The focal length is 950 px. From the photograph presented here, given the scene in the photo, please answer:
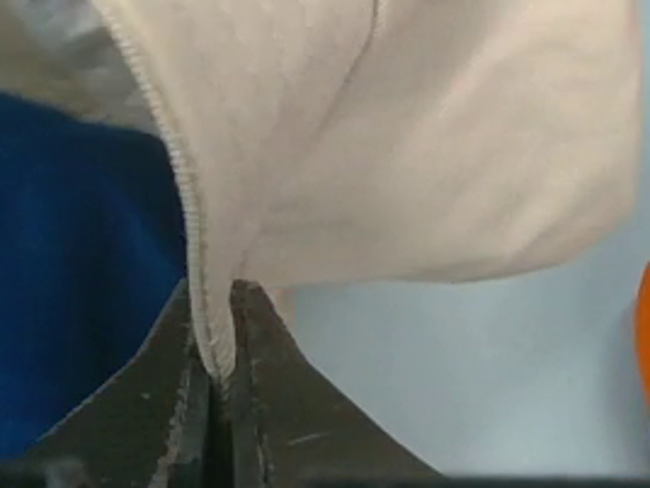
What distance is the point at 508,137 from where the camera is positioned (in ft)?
0.560

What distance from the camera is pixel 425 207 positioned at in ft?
0.554

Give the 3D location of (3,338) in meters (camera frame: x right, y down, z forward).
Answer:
(-0.060, 0.017, 0.171)

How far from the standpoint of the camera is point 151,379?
0.103 m

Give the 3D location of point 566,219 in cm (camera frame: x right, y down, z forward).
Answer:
(4.4, -0.5, 18.0)

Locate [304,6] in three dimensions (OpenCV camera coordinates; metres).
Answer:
(-0.003, -0.033, 0.128)

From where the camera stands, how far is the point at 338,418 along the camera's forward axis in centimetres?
9.4

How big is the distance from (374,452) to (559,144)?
0.103m

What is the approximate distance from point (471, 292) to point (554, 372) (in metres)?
0.052

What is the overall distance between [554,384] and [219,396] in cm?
36.4

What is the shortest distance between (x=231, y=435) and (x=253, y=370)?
0.016 meters

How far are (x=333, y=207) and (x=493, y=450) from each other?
290 mm

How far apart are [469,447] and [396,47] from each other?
300mm

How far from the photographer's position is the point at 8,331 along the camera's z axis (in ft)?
0.564

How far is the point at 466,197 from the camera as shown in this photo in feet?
0.562

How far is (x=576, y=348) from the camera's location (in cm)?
45.4

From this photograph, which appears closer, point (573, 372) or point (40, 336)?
point (40, 336)

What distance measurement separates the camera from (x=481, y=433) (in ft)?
1.401

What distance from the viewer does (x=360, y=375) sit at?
0.434 meters
